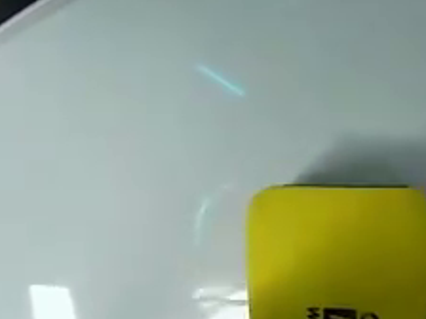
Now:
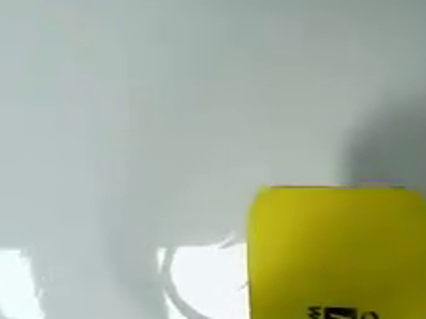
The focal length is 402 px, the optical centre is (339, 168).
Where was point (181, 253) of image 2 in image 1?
out of view
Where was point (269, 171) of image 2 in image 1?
out of view
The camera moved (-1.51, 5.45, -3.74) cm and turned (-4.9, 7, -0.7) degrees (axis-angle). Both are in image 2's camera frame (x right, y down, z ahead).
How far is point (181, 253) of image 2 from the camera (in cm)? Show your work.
Same point in image 1: out of view, so can't triangulate
Depth ≈ 17.6 cm
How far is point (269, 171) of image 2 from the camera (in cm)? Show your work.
Same point in image 1: out of view, so can't triangulate
Depth ≈ 17.1 cm
